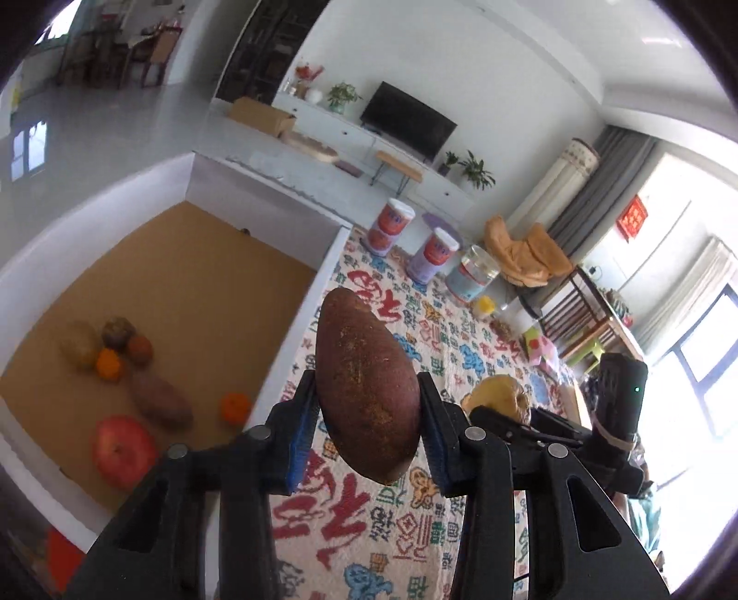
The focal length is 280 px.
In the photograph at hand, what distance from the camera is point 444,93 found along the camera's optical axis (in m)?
2.164

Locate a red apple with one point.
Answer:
(123, 450)

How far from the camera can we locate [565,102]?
1.854 meters

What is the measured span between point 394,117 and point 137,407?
9.780 feet

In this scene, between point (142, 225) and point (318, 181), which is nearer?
point (142, 225)

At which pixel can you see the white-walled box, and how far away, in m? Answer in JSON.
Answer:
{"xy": [258, 199], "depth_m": 0.402}

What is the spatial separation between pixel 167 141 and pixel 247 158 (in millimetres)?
674

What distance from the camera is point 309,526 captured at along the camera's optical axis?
21.5cm

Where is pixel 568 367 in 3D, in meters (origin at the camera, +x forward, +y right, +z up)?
(0.823, 0.735, -0.224)

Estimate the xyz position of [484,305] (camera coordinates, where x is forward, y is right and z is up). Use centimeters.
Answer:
(65.1, 28.8, -0.1)

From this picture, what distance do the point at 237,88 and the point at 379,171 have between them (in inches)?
75.04

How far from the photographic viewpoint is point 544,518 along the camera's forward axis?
0.046 metres

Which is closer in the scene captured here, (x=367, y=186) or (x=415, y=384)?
(x=415, y=384)

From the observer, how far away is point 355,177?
8.086 ft

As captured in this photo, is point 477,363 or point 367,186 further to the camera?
point 367,186

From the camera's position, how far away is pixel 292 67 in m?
2.072

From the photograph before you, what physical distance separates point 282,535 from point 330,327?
23.6 cm

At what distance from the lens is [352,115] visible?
95.80 inches

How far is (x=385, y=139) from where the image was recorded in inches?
99.43
